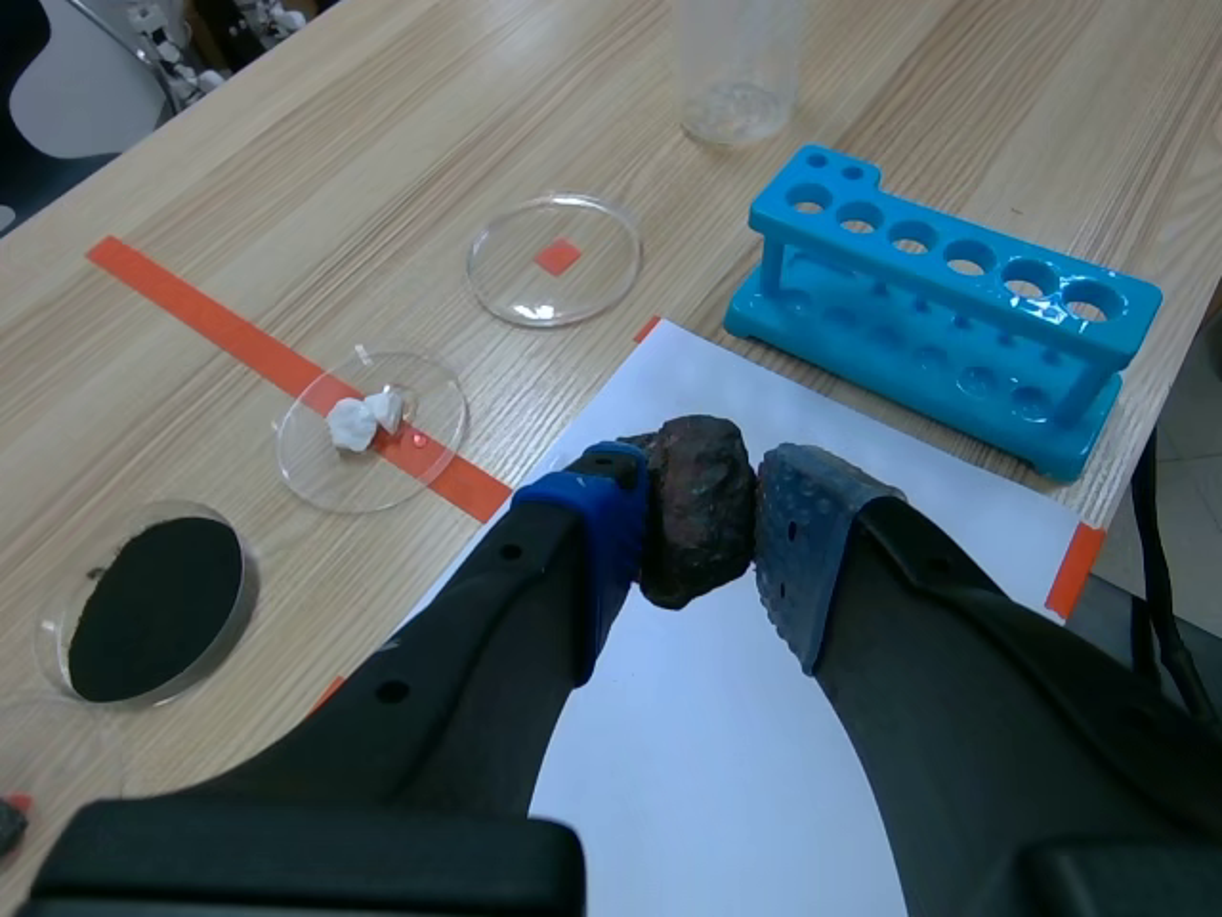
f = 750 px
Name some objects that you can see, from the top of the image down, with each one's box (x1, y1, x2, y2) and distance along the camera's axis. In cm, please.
clear plastic cup: [670, 0, 808, 145], 39.2 cm
blue test tube rack: [724, 145, 1163, 481], 32.5 cm
clear petri dish: [466, 193, 642, 329], 40.0 cm
white paper sheet: [531, 323, 1079, 917], 26.4 cm
clear petri dish: [277, 346, 468, 514], 34.1 cm
white chunk: [365, 388, 405, 436], 34.4 cm
white chunk: [327, 397, 378, 453], 34.0 cm
clear petri dish: [34, 501, 260, 709], 29.8 cm
black powder: [69, 518, 244, 703], 31.5 cm
clear petri dish: [0, 695, 124, 885], 28.9 cm

